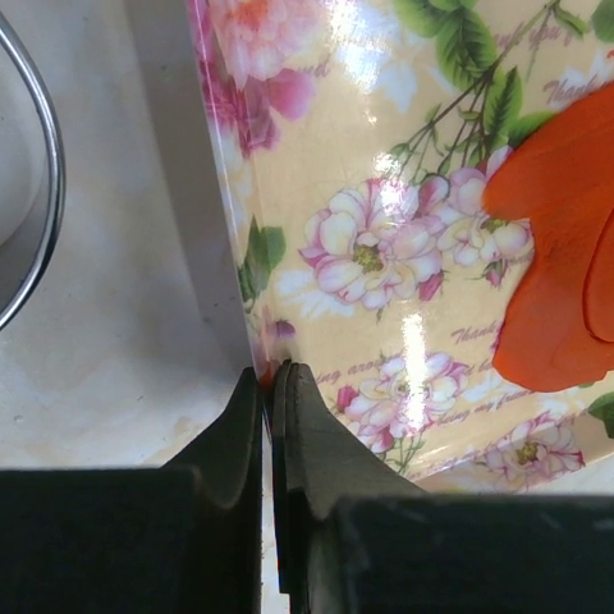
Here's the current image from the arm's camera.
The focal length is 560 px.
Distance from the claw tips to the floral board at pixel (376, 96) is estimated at 7.4 centimetres.
